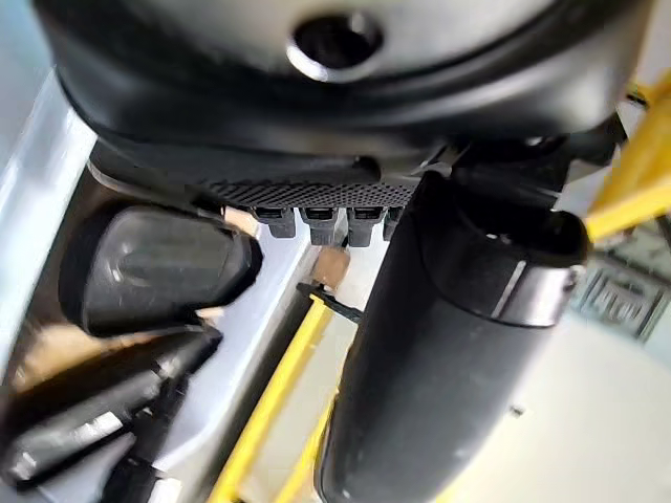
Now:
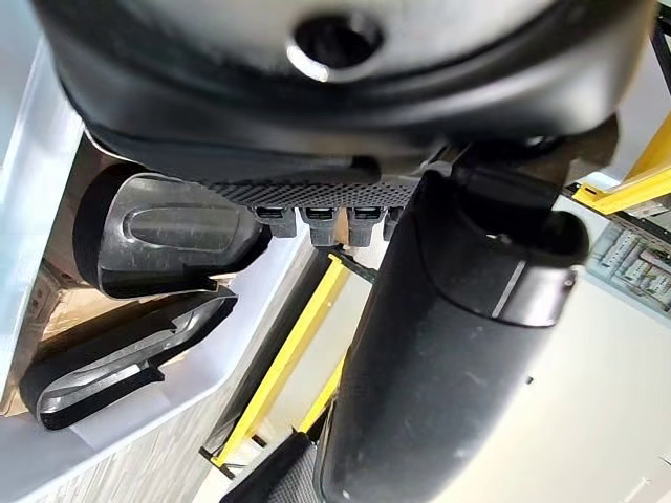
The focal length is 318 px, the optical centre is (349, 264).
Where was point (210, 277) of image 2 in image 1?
[197, 312]
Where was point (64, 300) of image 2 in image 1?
[42, 343]
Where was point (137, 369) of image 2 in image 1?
[115, 419]
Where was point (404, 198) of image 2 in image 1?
on the gripper
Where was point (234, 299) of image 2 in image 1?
[218, 338]
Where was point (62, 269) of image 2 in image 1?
[42, 311]
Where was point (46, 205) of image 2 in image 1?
[41, 238]
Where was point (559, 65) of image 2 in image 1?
on the gripper
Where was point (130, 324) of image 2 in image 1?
[110, 369]
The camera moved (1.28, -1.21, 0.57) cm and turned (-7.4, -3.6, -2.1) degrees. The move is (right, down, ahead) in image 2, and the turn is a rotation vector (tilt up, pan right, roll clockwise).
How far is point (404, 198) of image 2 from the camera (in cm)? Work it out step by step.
Match in image 1: it moves with the camera, so can't triangulate
Depth ~ 10.1 cm
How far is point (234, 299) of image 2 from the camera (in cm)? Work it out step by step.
Match in image 1: (218, 338)
Lens distortion: small
Corrected for the turn = (218, 338) rotated by (7.4, 3.6, 2.1) degrees = (241, 290)
Disparity in y = 290 - 299 = -9 px, too small to triangulate
Depth ~ 58.1 cm
